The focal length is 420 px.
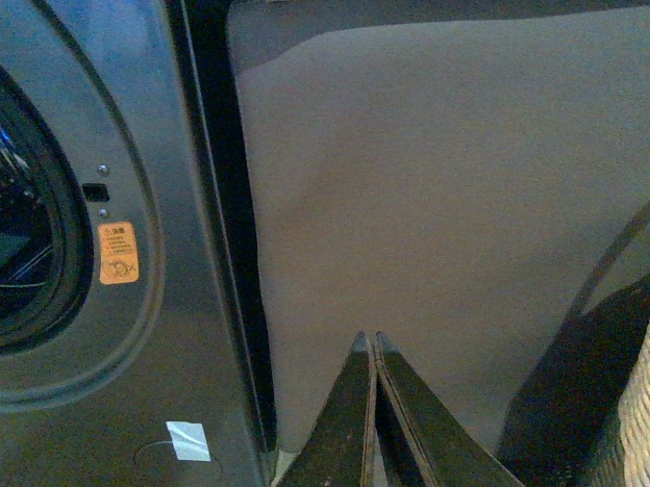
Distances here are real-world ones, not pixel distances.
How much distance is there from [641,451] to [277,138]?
322 millimetres

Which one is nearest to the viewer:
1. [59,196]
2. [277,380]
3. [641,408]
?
[641,408]

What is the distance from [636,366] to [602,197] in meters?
0.13

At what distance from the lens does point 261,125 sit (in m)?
0.31

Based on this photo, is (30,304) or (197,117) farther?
(30,304)

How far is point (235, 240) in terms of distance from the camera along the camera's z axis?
36.9 cm

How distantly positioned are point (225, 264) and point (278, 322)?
0.276 feet

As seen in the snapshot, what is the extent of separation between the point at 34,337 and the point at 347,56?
399 mm

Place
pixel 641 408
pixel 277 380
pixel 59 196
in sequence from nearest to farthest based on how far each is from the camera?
pixel 641 408 < pixel 59 196 < pixel 277 380

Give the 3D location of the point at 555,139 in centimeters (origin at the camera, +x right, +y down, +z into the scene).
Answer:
(16.6, -7.5, 29.6)

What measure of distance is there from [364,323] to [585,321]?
0.20 m

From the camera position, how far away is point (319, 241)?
354 millimetres

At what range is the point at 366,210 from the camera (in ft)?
1.10

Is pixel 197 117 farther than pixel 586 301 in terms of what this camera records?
No

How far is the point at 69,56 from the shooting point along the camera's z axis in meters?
0.27

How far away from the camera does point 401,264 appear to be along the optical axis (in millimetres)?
358

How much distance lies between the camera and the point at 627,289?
359 millimetres

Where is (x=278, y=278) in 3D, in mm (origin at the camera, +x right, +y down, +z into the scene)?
(-42, 32, 380)

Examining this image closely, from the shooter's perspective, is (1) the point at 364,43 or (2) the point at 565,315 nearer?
(1) the point at 364,43

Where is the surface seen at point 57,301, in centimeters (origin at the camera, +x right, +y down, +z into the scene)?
(-25.0, 5.4, 38.5)

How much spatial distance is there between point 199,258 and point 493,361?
0.981ft

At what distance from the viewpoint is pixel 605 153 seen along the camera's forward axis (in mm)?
300

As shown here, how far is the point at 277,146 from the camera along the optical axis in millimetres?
314
